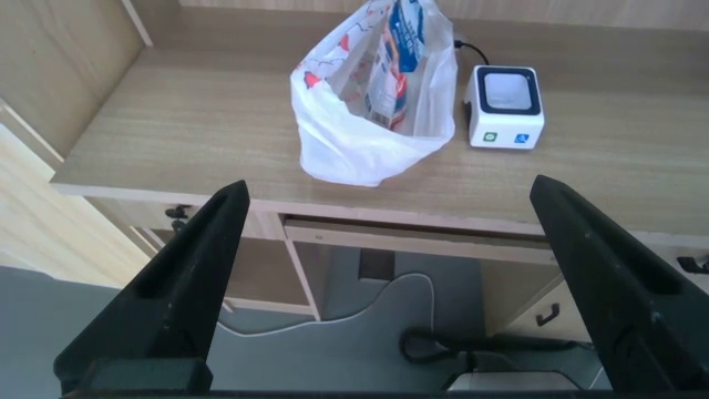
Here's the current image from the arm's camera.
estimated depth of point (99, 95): 60 cm.
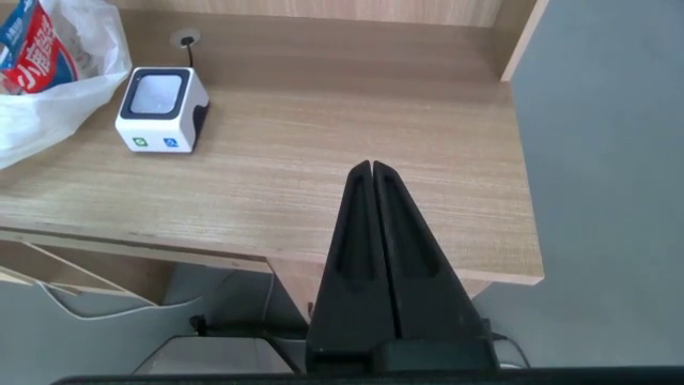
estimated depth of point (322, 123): 52 cm.
